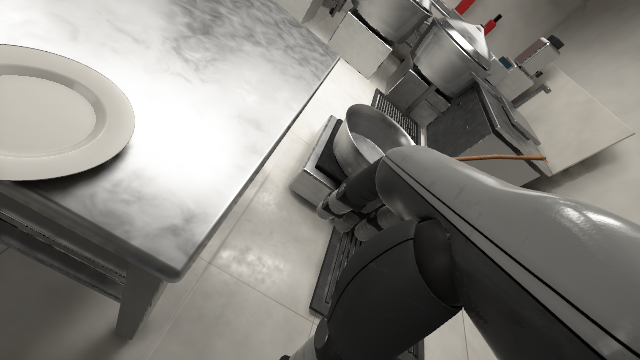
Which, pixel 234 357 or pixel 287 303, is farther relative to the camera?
pixel 287 303

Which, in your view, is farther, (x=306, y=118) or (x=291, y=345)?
(x=306, y=118)

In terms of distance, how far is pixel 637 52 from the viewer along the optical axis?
2.751 m

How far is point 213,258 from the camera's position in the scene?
1.278 metres

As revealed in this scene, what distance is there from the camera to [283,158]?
1912 millimetres

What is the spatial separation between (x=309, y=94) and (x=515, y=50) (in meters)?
5.261

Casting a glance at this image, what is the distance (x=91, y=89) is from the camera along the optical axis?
1.526 ft

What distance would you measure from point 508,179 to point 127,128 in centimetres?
313.5

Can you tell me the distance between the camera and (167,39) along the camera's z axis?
66.0 centimetres

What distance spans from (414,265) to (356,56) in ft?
12.417

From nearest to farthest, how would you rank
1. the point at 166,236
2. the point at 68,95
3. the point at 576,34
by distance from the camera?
1. the point at 166,236
2. the point at 68,95
3. the point at 576,34

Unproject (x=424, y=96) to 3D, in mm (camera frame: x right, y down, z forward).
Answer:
(1306, -1043, 3354)

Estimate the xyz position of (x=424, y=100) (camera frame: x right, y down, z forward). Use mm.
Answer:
(1329, -1011, 3414)

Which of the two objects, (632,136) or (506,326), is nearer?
(506,326)

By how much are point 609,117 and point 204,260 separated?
339.7cm

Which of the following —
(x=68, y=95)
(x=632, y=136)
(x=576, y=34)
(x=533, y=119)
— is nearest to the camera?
(x=68, y=95)

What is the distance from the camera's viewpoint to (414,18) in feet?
10.033

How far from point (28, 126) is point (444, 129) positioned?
347.2 centimetres

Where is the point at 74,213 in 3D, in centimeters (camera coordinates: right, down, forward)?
(-33.8, 4.6, 37.0)

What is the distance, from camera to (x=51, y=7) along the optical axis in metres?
0.529

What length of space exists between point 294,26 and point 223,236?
103.3 cm

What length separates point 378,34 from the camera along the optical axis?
329.2 centimetres

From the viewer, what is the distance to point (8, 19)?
0.468 meters
